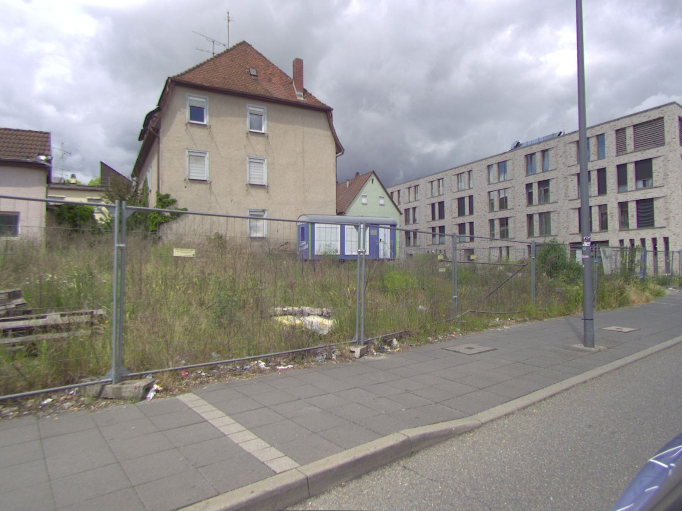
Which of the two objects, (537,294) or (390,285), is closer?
(390,285)

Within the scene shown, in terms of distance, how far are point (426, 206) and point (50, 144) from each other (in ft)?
175

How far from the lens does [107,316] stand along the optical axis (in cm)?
540

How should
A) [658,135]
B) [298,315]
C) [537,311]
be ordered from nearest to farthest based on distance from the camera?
[298,315] < [537,311] < [658,135]

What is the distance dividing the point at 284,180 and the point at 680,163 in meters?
33.4

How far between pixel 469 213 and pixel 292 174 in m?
36.9

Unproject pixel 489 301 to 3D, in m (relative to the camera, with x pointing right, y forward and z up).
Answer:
(3.77, 10.98, -1.13)

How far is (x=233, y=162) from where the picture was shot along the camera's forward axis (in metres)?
23.5

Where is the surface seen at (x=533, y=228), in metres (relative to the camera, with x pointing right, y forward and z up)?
(22.46, 50.65, 3.01)

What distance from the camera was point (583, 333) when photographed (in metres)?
8.88

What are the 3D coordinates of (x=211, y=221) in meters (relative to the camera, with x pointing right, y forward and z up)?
(-7.07, 22.79, 1.81)

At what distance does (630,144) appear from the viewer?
1555 inches

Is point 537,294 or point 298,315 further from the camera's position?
point 537,294

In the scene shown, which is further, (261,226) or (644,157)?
(644,157)

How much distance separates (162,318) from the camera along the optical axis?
594 cm

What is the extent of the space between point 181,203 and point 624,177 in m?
39.1

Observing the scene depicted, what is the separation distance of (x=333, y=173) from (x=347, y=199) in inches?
870

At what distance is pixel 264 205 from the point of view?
2435cm

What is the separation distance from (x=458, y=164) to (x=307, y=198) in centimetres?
3775

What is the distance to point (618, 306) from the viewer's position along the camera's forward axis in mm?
13730

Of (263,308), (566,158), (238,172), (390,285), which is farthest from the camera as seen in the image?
(566,158)

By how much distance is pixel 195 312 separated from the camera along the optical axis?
6.66 metres

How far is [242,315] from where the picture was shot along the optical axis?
21.2 feet
